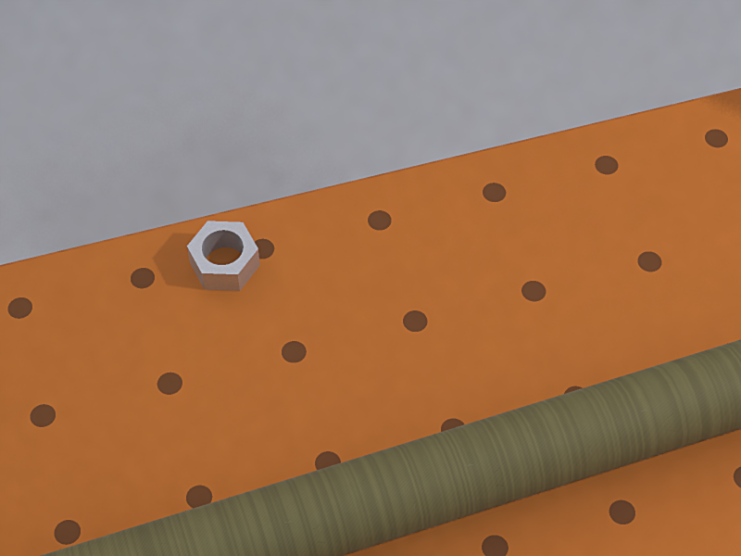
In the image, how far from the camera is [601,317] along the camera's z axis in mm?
512

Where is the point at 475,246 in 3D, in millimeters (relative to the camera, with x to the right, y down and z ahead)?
(33, -10, 526)

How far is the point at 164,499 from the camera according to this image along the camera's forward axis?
1.575 feet

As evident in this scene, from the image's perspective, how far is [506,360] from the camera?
50.4 cm

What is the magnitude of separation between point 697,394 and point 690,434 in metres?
0.01

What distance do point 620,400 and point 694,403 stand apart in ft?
0.07

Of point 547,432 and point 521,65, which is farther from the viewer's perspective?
point 521,65

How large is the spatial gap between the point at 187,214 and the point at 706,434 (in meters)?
1.16

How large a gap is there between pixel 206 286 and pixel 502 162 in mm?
107

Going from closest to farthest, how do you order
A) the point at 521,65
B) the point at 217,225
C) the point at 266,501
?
the point at 266,501
the point at 217,225
the point at 521,65

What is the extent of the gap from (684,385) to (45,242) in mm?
1185

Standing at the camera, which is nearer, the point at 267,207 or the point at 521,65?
the point at 267,207

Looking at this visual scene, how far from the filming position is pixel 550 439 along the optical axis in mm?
463

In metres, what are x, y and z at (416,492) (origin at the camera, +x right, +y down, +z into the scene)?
(0.013, 0.059, 0.456)

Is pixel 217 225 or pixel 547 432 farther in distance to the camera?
pixel 217 225

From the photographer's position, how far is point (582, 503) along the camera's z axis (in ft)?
1.57

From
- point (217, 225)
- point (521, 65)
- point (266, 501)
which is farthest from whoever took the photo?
point (521, 65)

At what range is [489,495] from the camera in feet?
1.51

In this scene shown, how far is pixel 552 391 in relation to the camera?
1.636 ft

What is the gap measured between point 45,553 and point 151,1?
1330mm

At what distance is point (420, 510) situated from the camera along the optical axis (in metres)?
0.46

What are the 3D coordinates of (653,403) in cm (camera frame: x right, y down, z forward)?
(8.0, 3.6, 46.8)

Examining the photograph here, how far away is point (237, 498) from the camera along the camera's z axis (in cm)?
45.7
